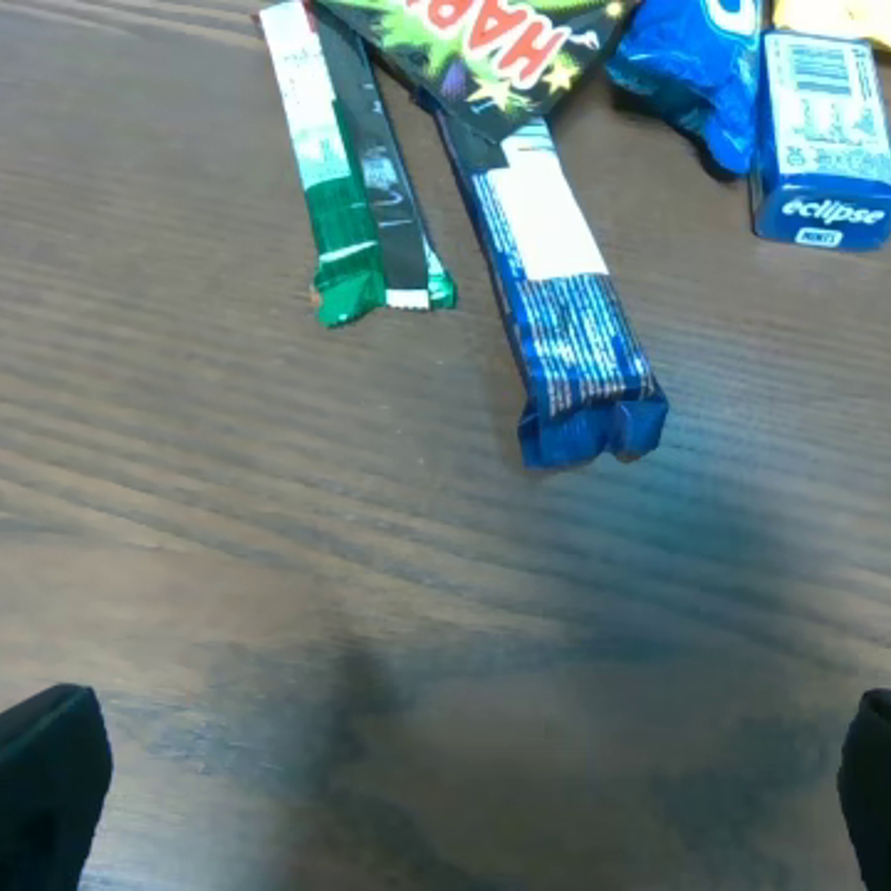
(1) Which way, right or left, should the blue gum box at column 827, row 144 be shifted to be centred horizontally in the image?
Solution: left
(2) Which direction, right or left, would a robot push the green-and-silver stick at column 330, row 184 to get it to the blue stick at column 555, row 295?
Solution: right
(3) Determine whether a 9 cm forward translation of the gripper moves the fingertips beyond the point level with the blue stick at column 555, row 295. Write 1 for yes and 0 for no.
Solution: 0
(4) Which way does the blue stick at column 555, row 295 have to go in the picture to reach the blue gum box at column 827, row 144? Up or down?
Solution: up
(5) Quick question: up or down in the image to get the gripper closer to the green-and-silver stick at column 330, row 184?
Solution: up
